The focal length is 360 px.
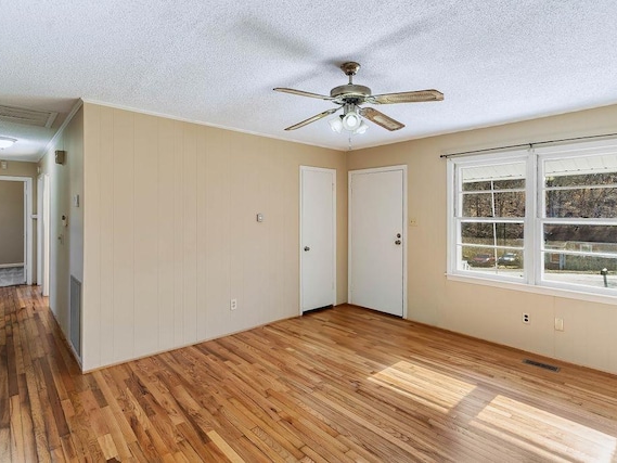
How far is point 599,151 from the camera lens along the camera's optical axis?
323 cm

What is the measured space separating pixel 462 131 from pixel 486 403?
2881mm

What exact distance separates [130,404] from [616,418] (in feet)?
11.3

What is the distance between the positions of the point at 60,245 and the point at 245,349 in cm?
273

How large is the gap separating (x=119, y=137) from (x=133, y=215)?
2.42 feet

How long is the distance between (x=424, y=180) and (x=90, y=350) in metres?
4.03

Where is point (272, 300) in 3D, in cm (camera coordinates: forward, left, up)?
(463, 46, -90)

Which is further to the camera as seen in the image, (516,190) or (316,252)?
(316,252)

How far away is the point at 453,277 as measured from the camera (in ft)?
13.9

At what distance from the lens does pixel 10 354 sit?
3583 mm

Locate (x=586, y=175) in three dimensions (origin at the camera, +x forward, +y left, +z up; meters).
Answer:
(3.32, -2.62, 0.53)

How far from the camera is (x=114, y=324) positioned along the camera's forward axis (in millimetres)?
3354

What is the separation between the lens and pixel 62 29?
77.0 inches

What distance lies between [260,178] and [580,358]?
3823mm

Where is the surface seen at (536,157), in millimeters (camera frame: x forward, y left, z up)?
(3589, -2321, 751)

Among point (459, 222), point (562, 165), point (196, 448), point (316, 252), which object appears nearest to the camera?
point (196, 448)

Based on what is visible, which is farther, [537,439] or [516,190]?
[516,190]

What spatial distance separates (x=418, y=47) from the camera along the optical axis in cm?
213

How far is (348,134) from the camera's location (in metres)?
4.35

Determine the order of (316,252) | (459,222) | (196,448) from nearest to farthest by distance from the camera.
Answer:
(196,448) < (459,222) < (316,252)

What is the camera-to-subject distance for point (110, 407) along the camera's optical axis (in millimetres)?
2614

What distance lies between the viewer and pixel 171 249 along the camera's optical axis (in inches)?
146

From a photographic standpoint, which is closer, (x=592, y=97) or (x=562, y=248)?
(x=592, y=97)
